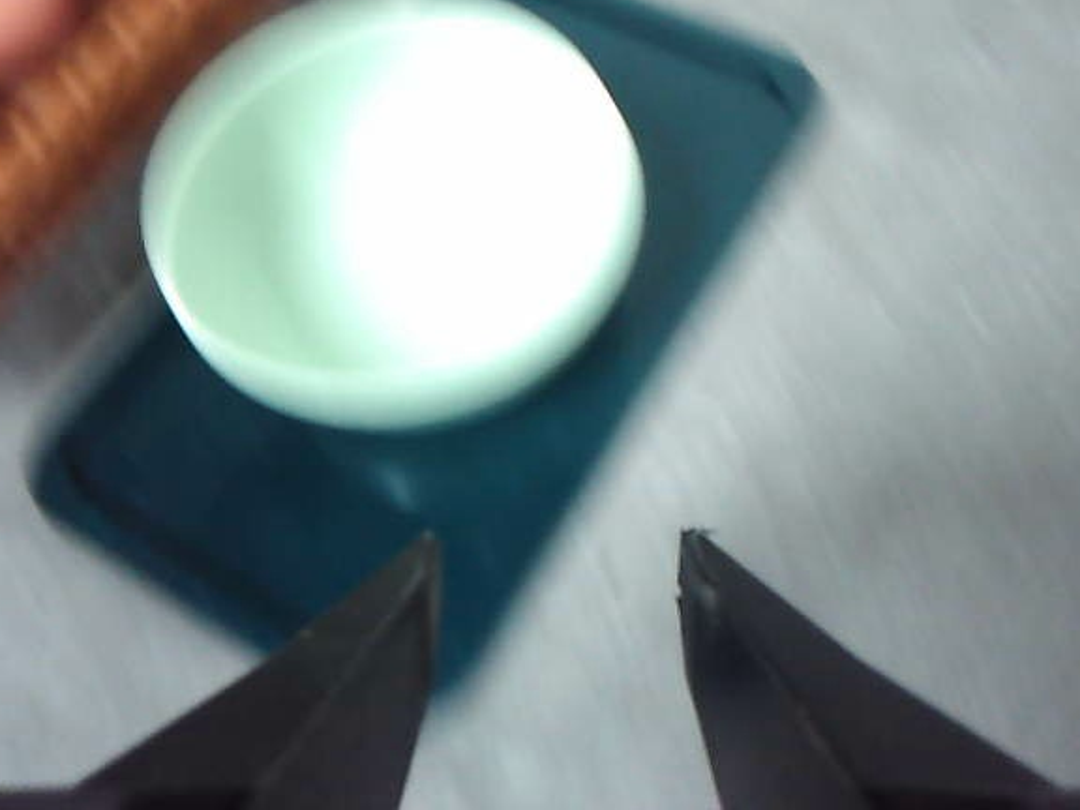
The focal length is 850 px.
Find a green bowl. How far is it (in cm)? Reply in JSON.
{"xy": [392, 214], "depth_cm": 28.9}
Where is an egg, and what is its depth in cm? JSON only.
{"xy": [12, 2], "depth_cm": 29.9}
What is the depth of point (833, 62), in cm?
31.3
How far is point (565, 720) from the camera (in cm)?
23.9
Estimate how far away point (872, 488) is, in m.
0.26
